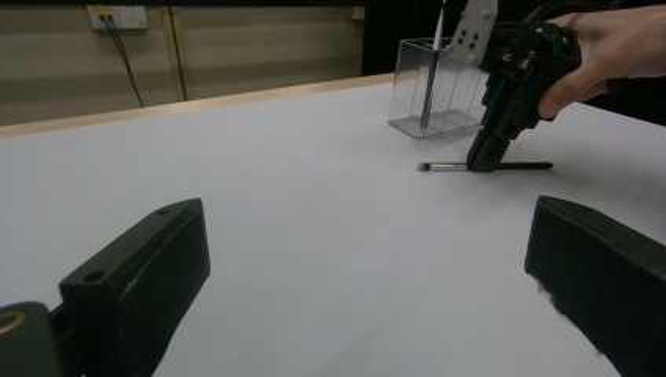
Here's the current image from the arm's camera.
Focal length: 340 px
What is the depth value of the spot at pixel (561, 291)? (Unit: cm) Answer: 8.3 cm or so.
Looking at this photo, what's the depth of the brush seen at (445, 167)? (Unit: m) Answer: It's roughly 0.345 m from the lens.
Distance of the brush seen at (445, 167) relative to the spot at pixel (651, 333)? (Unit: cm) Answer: Around 29.3 cm.
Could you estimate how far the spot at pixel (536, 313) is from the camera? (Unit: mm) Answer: Its depth is about 207 mm.
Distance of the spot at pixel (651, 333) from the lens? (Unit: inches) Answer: I'd estimate 2.4 in.
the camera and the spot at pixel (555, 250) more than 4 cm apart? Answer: Yes
